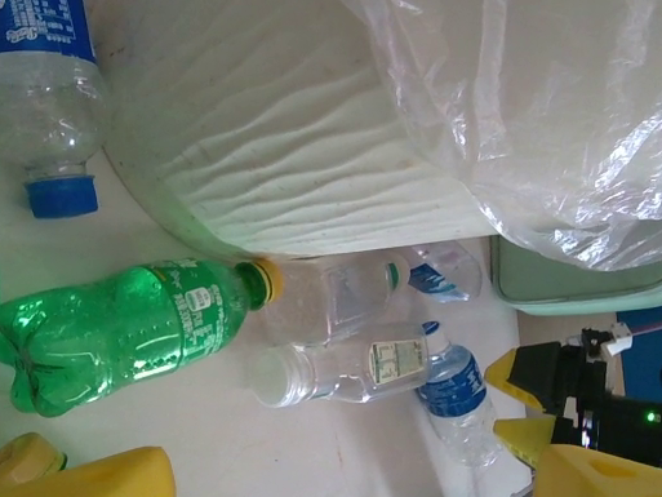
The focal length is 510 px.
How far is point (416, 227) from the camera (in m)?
0.25
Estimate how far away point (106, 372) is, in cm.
22.9
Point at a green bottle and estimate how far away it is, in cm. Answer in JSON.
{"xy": [125, 328], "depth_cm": 23.6}
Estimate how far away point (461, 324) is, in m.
0.62
